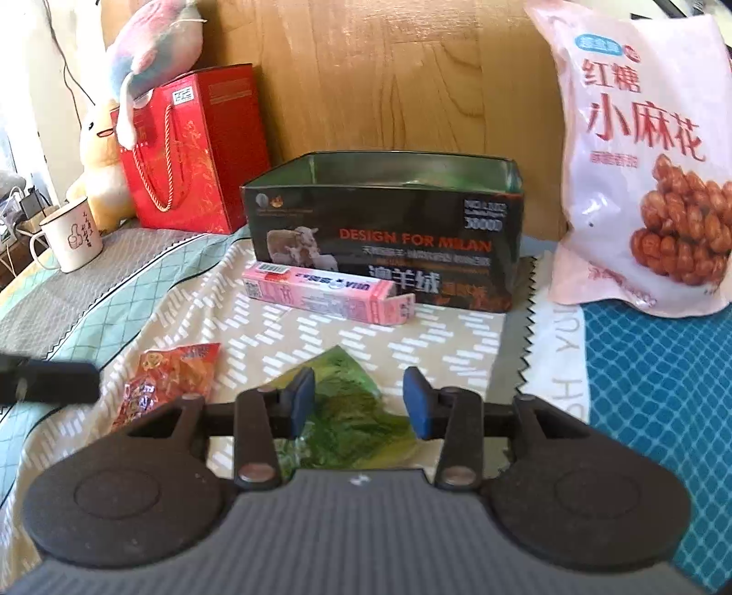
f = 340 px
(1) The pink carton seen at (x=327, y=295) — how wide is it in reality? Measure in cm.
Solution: 3.0
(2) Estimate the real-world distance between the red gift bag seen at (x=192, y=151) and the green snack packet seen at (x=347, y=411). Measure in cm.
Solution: 33.4
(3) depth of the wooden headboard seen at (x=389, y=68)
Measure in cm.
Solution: 29.4
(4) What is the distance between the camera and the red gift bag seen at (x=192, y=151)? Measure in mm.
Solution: 329
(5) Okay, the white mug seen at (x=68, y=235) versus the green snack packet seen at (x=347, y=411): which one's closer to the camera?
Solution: green snack packet
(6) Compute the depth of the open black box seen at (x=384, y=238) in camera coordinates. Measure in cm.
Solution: 22.0
